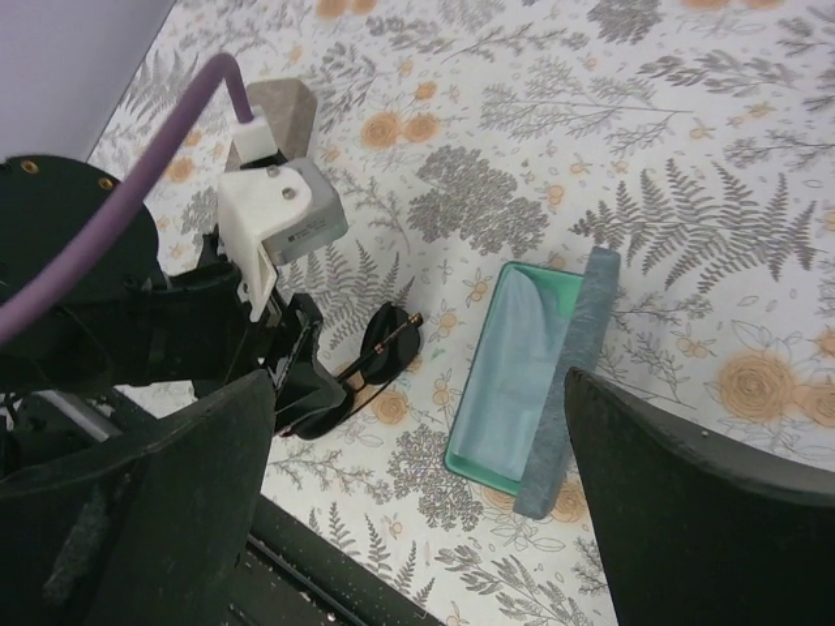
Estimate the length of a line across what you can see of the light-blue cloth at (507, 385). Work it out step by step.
Real size ≈ 13.4 cm
Edge pixels: (483, 466), (538, 288)
Apparent size = sqrt((538 - 483)^2 + (466 - 288)^2) = 186 px
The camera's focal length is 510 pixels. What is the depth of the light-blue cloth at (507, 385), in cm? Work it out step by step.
Distance = focal length * real size / apparent size = 510 * 13.4 / 186 = 36.7 cm
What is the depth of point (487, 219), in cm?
41.7
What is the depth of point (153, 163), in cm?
14.5
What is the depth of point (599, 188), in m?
0.391
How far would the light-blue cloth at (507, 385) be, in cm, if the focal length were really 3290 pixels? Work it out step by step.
Distance = focal length * real size / apparent size = 3290 * 13.4 / 186 = 237.0 cm
